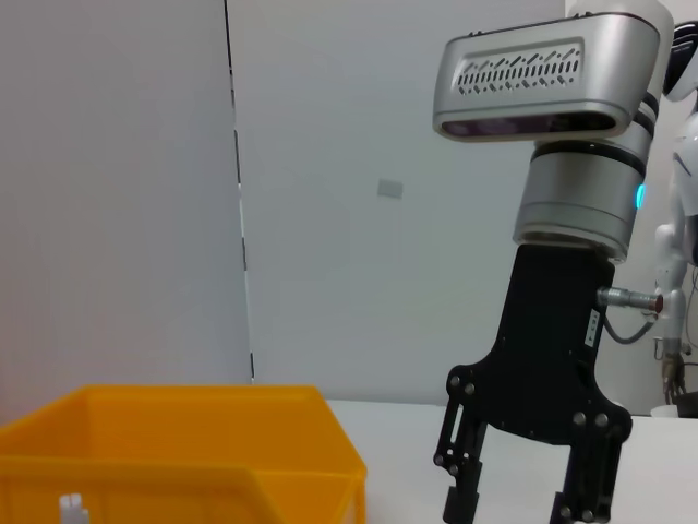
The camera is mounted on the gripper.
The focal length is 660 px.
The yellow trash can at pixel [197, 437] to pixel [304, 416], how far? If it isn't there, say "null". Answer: 8.3 cm.
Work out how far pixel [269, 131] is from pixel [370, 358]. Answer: 30.8 cm.
